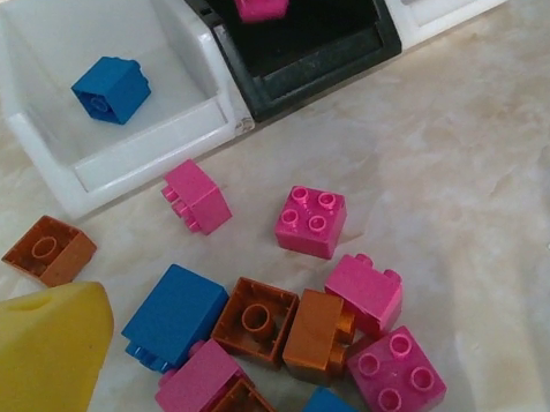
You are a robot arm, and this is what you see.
Q1. Which way, left or right, would I slide the gripper in a photo edit to move it toward the blue brick located at (178, 315)?
A1. left

Q2. To crop away whatever lies beyond the orange-brown lego located at (54, 249), on the side opposite the pink brick located at (195, 197), which edge of the image would you trim, left or right?
A2. left

Q3. From the camera's view, which way should the gripper move to reach the orange-brown lego located at (54, 249): right or left?
A3. left

Q4. Suppose the picture is rotated 180 degrees. Which side of the gripper would the blue brick located at (178, 315) then be on, right or left?
A4. right

Q5. If the picture were mirrored top-to-bottom, would the blue brick located at (178, 315) then sit nearer the top edge than the orange-brown lego located at (54, 249)?
A5. yes

